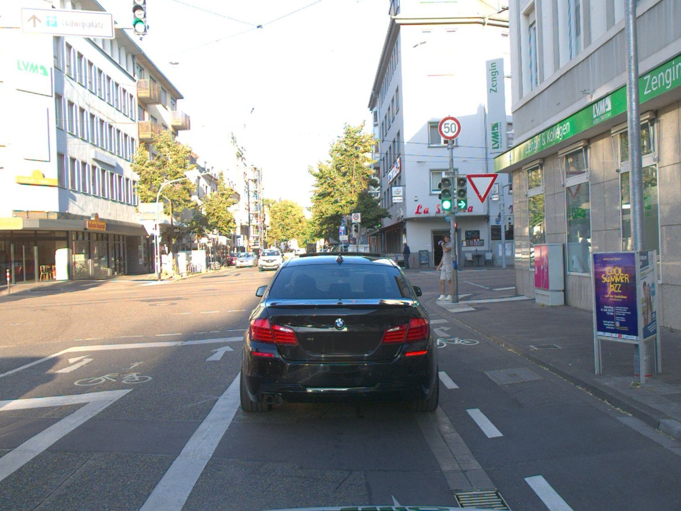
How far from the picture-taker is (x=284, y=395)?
562cm

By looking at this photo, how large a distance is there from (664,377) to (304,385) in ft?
12.3

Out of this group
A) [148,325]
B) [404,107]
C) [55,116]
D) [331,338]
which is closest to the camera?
[331,338]

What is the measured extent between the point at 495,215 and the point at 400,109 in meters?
9.74

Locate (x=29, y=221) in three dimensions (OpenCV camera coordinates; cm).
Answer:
(-1494, -155, 3338)

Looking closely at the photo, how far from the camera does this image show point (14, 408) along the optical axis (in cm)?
701

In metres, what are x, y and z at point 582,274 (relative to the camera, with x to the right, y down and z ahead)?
(5.03, 0.37, 14.13)

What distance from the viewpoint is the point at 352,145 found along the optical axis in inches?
1970

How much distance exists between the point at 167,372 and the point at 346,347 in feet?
12.6

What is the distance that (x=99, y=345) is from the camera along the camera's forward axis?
37.4 feet

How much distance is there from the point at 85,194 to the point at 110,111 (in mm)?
7741

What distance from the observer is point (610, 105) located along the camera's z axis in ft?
37.4

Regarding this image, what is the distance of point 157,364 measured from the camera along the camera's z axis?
9.52m

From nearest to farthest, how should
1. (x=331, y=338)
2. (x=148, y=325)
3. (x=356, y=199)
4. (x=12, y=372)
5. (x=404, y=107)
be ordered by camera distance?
(x=331, y=338) → (x=12, y=372) → (x=148, y=325) → (x=404, y=107) → (x=356, y=199)

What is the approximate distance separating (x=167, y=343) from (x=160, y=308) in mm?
6669

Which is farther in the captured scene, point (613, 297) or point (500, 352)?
point (500, 352)

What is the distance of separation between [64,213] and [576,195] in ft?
95.8

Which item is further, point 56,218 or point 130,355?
point 56,218

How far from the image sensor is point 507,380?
7.84m

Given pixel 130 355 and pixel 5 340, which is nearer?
pixel 130 355

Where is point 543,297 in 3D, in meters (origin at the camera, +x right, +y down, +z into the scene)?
(4.70, 0.93, 15.76)

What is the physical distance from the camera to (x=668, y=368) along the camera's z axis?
24.3 feet

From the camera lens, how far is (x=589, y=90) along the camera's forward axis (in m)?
13.3
